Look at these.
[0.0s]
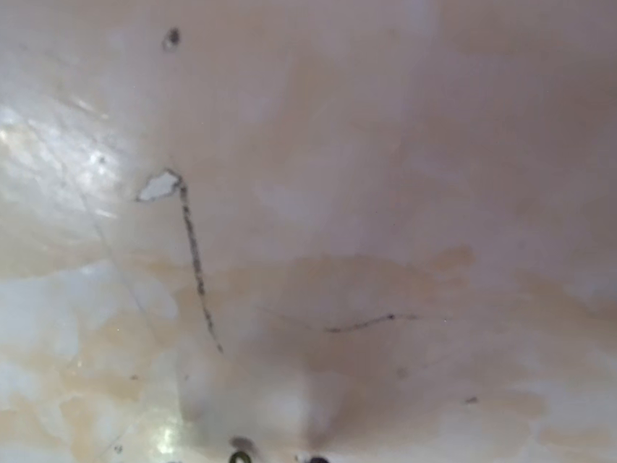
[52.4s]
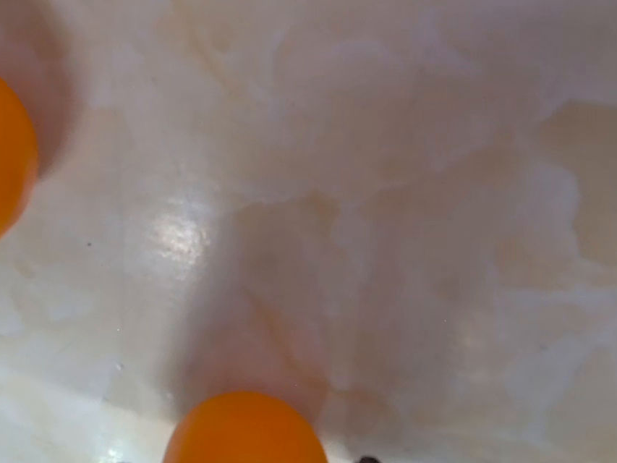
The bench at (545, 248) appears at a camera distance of nine centimetres.
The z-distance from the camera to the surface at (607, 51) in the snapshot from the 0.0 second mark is seven centimetres.
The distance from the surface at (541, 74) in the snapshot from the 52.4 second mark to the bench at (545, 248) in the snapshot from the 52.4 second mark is three centimetres.
